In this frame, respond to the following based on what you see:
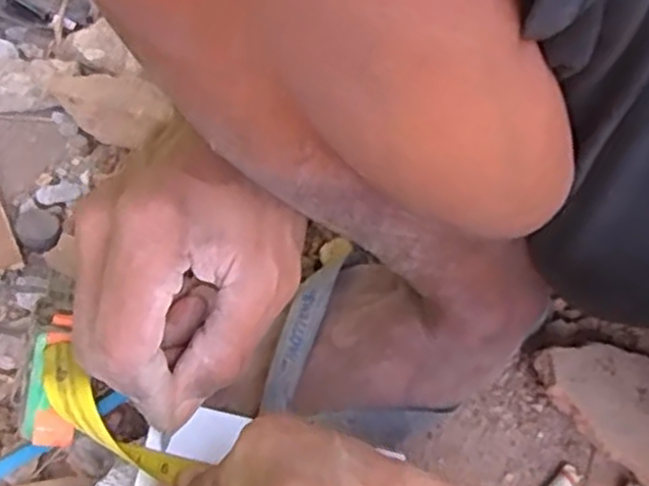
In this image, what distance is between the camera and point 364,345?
0.39 meters

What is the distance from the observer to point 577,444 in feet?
1.48

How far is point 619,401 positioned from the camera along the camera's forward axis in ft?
1.48

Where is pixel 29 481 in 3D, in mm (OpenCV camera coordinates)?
(-145, 117, 362)

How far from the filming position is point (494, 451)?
437mm

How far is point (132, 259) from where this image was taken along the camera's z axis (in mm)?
239

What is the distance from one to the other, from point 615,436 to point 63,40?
0.46m

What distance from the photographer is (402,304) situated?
0.40 metres

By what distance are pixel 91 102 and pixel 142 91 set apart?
0.135ft

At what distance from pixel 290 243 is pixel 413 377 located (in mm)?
148

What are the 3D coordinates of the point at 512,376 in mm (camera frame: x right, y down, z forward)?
(104, 76, 465)

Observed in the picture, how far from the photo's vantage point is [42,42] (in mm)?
599

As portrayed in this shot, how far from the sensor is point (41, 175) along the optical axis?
1.648ft

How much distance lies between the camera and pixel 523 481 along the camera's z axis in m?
0.43

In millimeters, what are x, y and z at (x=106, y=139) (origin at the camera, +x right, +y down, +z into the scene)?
(-155, -74, 533)
